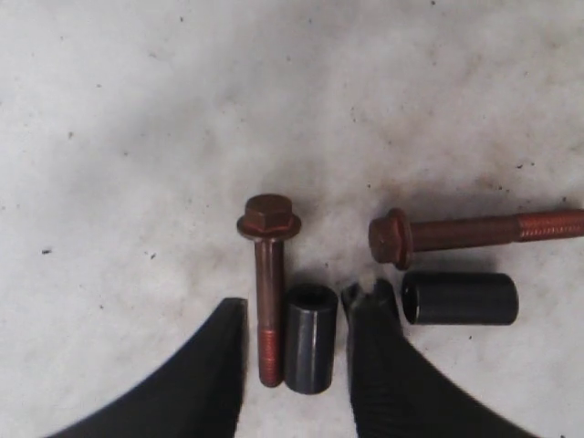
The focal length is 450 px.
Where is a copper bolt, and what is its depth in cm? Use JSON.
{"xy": [266, 302], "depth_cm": 14.5}
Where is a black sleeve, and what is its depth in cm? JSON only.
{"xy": [309, 338], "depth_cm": 14.4}
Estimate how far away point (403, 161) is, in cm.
14.6
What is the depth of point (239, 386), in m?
0.095
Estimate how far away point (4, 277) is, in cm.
15.5
